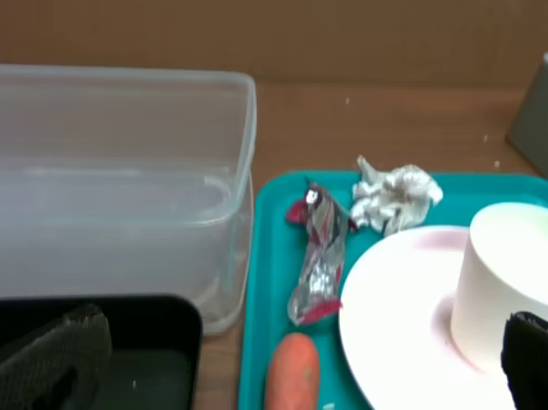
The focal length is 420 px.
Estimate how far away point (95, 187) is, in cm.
38.3
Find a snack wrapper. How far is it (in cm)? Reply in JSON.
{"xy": [316, 212], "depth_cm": 29.8}
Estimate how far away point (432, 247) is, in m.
0.33
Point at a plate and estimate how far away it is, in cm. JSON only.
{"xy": [413, 373], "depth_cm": 25.0}
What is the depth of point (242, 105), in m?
0.35
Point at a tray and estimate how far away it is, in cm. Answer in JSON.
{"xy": [473, 190], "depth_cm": 40.8}
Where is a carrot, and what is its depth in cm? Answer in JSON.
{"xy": [294, 373], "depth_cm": 22.2}
